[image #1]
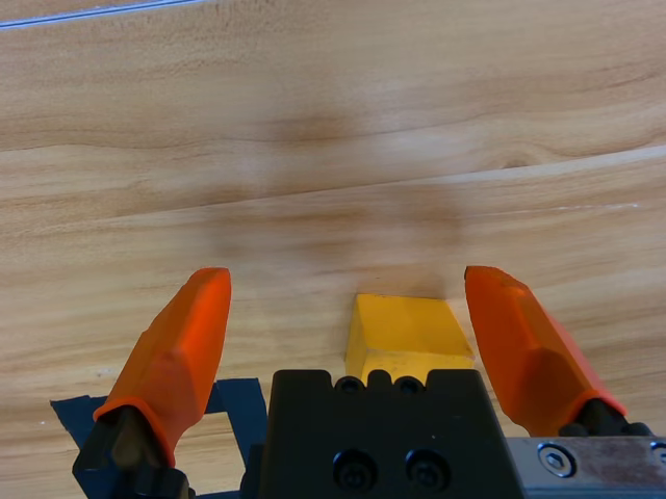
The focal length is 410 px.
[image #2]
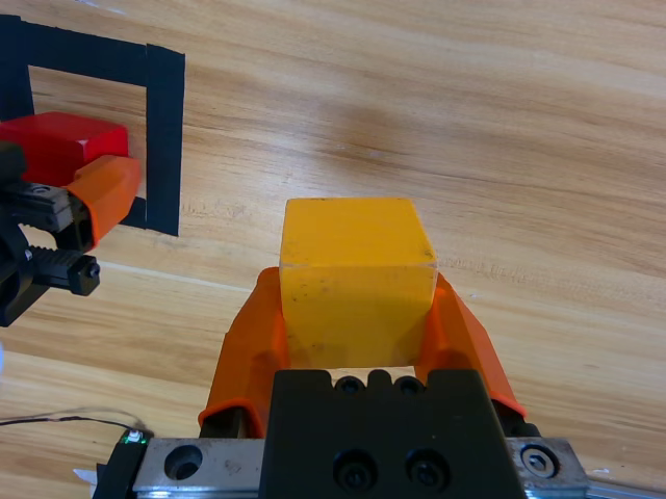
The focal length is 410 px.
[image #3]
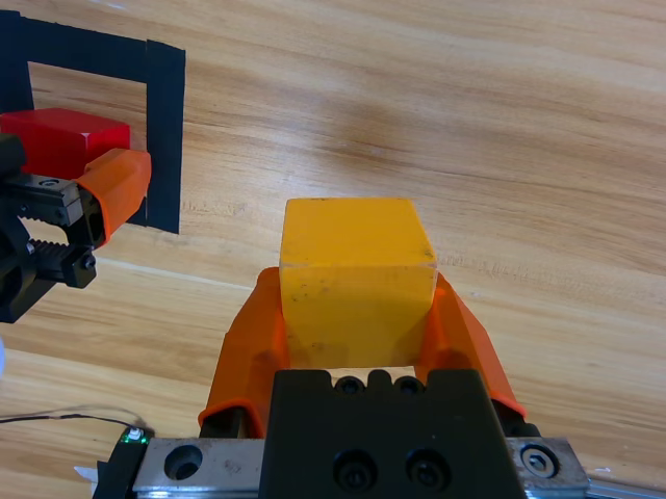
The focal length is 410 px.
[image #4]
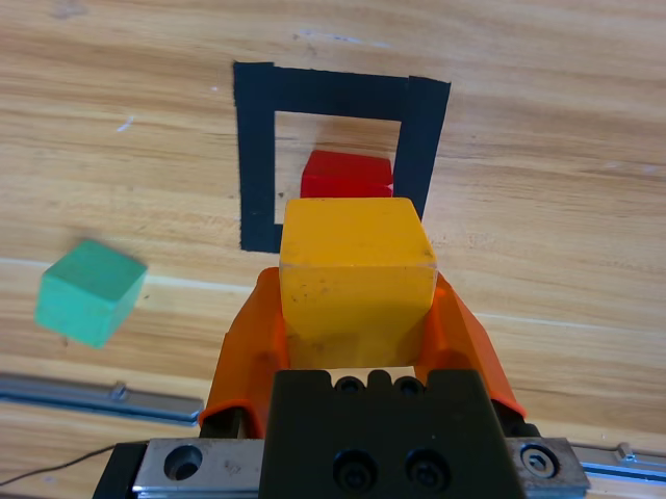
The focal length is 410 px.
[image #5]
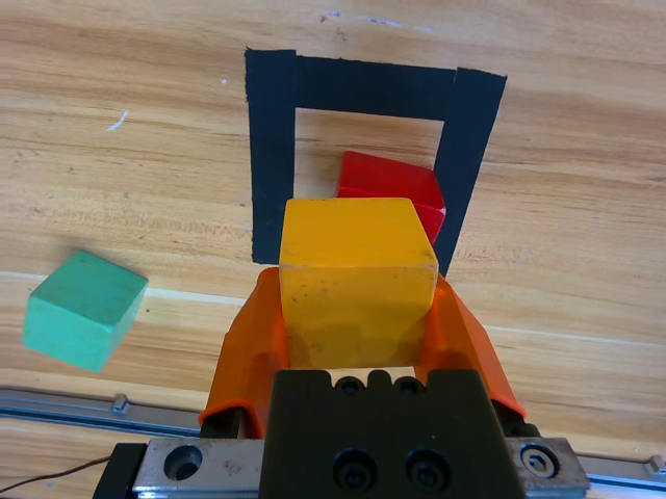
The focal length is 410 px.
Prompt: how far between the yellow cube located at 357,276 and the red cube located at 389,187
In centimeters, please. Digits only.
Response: 5.8

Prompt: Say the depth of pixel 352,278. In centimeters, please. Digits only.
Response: 10.6

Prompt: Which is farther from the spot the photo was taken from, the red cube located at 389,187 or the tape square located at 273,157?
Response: tape square

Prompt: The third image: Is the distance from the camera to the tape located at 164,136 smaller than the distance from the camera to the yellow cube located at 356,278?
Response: Nope.

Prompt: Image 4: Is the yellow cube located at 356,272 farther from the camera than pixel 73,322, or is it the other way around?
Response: pixel 73,322

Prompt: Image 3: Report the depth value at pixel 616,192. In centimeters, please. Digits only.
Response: 22.2

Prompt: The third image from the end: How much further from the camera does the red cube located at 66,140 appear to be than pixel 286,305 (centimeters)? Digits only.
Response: 6.7

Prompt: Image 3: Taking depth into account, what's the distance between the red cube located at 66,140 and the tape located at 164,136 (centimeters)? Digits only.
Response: 5.1

